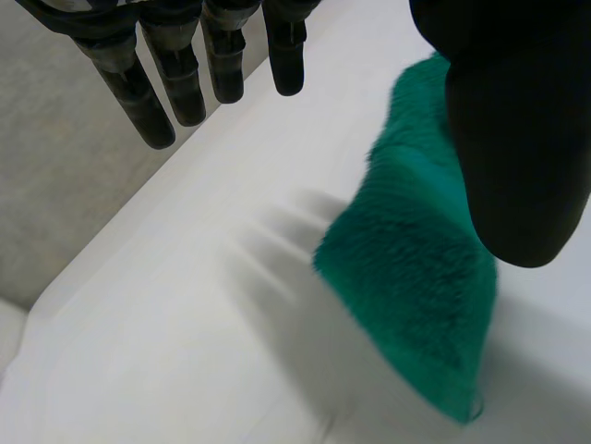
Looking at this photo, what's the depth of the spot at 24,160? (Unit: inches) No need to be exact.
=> 20 in
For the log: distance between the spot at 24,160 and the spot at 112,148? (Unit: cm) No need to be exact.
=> 12 cm
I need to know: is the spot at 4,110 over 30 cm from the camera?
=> yes
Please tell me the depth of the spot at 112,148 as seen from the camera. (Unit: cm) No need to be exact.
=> 58 cm
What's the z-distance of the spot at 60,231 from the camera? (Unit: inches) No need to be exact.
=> 23 in
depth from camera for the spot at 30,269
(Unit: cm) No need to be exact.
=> 57 cm
